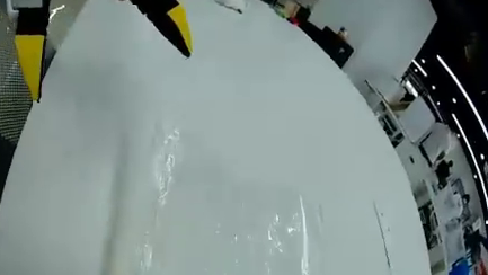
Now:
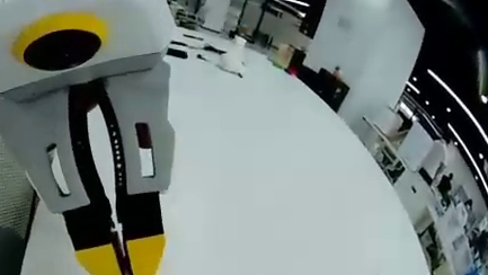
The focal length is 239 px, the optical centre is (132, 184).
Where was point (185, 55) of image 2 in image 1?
out of view
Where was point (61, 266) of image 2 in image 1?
[63, 127]
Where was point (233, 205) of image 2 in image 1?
[231, 98]
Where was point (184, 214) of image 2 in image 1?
[183, 96]
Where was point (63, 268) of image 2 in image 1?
[65, 129]
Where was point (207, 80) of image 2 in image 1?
[207, 10]
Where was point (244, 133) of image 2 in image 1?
[241, 51]
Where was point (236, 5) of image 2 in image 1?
out of view
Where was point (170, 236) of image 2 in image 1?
[171, 109]
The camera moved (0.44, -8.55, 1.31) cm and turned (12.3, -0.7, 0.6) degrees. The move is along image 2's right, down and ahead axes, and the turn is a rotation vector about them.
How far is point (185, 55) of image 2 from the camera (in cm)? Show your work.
Same point in image 1: out of view, so can't triangulate
Depth by eye ≈ 72.3 cm
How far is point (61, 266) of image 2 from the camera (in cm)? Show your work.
Same point in image 1: (63, 127)
Lens distortion: too large to triangulate
Depth by eye ≈ 21.3 cm
